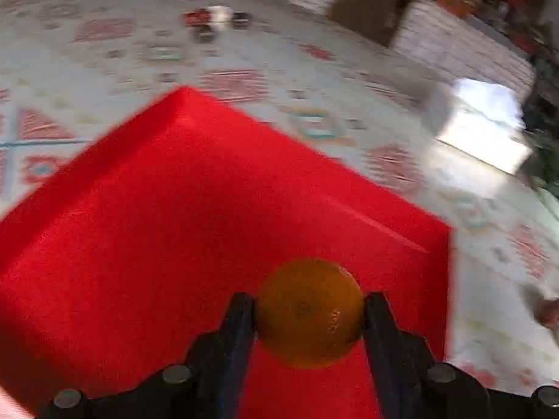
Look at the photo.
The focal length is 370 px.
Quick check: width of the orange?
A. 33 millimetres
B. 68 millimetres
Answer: A. 33 millimetres
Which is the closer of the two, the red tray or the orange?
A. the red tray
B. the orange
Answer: B. the orange
